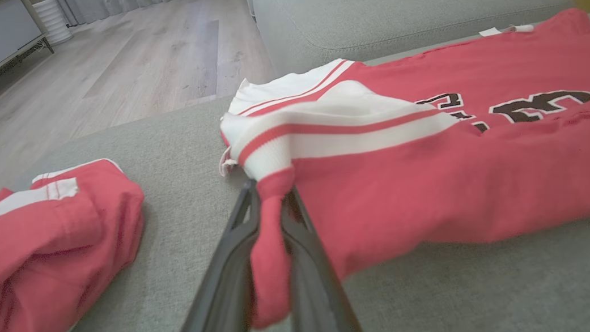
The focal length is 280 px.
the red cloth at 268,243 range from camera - 7.7 cm
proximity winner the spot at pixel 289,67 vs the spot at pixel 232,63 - the spot at pixel 289,67
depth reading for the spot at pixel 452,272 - 14.5 cm
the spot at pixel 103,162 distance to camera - 23.8 cm
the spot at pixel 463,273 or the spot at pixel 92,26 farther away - the spot at pixel 92,26
